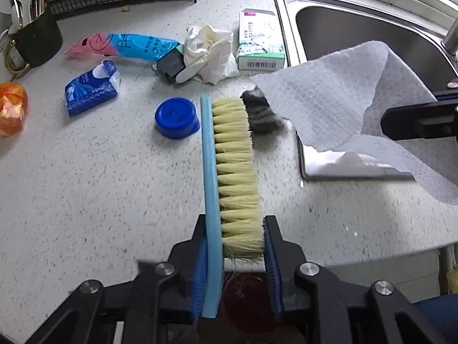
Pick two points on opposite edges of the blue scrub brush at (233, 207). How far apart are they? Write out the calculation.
Actual size: about 2.3 cm
Edges: (205, 207), (260, 207)
Size in the image = 260 - 205 = 55 px
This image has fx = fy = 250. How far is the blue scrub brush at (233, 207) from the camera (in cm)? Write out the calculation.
Distance from the camera = focal length * actual size / size in the image = 250 * 2.3 / 55 = 10.5 cm
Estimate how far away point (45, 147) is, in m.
0.24
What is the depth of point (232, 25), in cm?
34.7
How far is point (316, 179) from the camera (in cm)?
23.7
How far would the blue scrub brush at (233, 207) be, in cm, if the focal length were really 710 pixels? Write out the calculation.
Distance from the camera = focal length * actual size / size in the image = 710 * 2.3 / 55 = 29.7 cm
